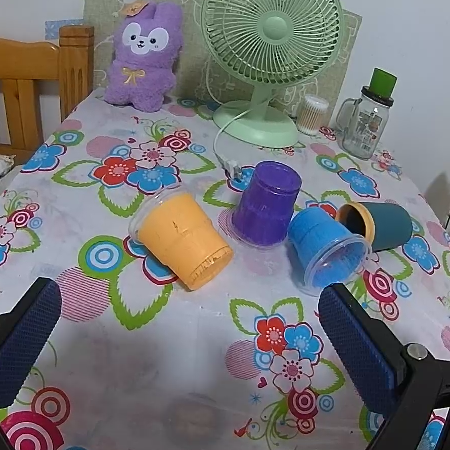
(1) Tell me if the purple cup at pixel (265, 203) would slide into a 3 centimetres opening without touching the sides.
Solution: no
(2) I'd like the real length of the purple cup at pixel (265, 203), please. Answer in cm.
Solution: Estimated 9.5 centimetres.
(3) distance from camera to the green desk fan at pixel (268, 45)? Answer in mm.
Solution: I'd estimate 400 millimetres.
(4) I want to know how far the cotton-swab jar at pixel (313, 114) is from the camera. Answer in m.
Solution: About 0.594 metres from the camera.
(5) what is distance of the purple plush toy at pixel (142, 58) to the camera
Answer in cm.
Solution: Depth: 53.1 centimetres.
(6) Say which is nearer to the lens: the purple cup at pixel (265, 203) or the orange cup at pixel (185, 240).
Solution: The orange cup is nearer.
